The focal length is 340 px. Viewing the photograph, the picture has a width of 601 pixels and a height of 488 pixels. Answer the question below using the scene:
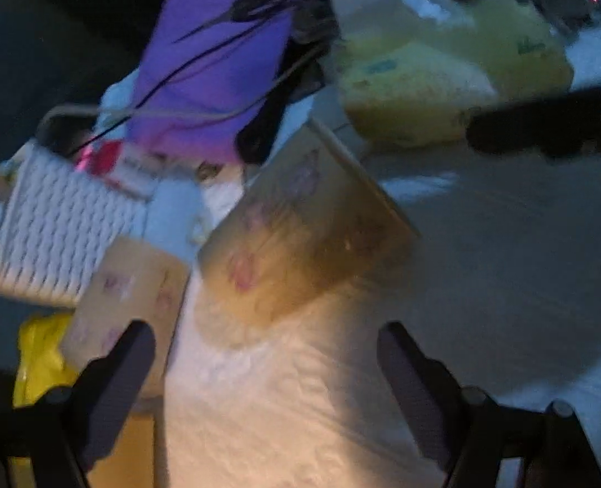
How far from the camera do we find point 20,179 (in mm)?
168

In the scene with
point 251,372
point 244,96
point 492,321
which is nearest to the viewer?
point 492,321

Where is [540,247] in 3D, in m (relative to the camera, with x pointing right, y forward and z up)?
(0.121, 0.140, -0.002)

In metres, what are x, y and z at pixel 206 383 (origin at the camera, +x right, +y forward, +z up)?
(-0.056, 0.190, -0.085)

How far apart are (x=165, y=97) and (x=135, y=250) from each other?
0.445ft

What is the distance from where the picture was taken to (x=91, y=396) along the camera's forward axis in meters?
0.069

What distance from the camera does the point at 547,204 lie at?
14.4cm

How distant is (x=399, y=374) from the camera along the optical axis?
98 mm

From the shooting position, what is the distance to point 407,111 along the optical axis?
0.163 meters

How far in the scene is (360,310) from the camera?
170 mm

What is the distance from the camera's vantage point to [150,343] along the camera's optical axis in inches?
4.06

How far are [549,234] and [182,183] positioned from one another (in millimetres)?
249

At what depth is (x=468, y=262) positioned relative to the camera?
0.509 ft

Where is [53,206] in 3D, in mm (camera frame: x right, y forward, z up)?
(-169, 189, 26)

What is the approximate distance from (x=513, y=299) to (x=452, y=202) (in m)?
0.060

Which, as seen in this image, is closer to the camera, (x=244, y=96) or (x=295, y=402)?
(x=295, y=402)

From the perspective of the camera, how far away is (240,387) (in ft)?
0.590

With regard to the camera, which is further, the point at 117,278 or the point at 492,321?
the point at 117,278

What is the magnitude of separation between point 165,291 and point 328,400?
0.392 ft

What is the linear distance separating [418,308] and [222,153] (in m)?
0.160

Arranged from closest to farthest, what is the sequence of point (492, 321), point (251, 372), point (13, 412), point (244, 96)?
point (13, 412) → point (492, 321) → point (251, 372) → point (244, 96)

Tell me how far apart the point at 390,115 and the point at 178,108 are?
16.4 centimetres
